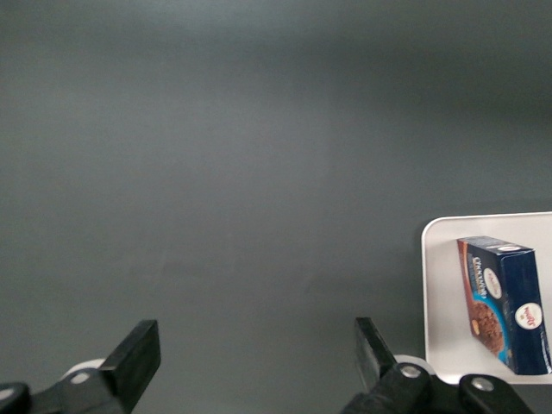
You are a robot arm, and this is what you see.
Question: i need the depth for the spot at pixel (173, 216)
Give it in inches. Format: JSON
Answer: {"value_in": 22.4}

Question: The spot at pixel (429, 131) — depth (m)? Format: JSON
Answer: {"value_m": 0.521}

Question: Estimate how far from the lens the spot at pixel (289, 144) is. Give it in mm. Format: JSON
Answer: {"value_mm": 544}

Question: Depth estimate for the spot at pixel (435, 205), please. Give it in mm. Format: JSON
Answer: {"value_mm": 526}

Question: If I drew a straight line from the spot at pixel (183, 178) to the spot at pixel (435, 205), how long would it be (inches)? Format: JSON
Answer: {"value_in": 16.3}

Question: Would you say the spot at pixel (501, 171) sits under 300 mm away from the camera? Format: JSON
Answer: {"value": false}

